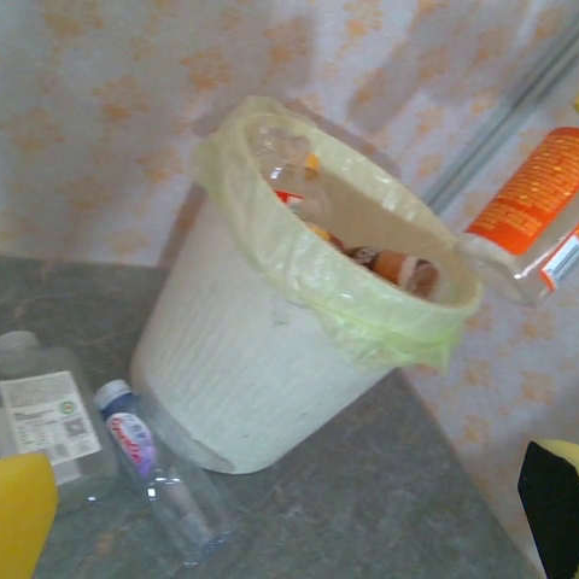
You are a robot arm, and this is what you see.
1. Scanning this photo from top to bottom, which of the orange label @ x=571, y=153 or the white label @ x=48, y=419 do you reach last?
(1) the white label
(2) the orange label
1
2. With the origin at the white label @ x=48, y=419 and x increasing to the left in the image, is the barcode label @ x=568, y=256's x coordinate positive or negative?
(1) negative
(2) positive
1
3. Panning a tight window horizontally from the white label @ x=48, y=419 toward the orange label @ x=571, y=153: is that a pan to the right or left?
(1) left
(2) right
2
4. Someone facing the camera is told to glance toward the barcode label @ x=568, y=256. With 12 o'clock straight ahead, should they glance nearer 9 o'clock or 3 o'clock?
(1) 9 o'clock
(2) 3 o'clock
1
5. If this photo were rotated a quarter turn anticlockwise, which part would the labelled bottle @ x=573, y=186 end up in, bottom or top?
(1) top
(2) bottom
1
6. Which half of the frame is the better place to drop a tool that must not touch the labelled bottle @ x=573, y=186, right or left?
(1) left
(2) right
1
